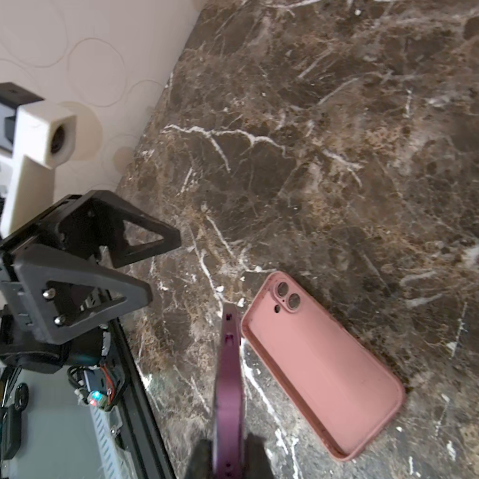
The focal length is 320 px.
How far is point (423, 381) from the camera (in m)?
0.214
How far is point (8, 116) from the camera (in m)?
0.185
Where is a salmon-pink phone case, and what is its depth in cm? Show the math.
Location: (344, 389)
Endpoints: (249, 308), (380, 430)
Apparent size = √((380 - 249)² + (430 - 308)²) = 179 px
True size ≈ 15.1 cm
Distance = focal length × true size / apparent size = 320 × 15.1 / 179 = 27.0 cm
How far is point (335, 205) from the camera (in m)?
0.289
